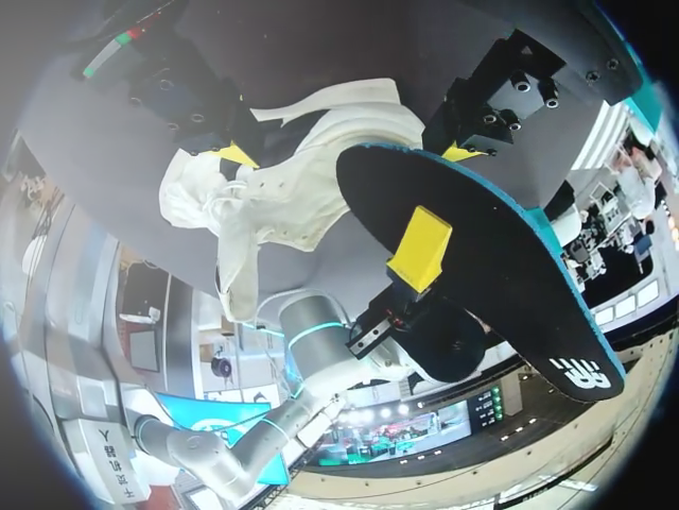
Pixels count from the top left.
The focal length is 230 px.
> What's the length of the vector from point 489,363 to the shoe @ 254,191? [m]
7.3
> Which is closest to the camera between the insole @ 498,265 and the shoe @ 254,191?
insole
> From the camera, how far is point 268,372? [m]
4.1
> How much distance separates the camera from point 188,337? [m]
1.5
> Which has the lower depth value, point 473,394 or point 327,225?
point 327,225
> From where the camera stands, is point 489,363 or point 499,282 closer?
point 499,282
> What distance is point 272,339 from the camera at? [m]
4.4
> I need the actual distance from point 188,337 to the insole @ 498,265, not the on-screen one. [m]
2.1
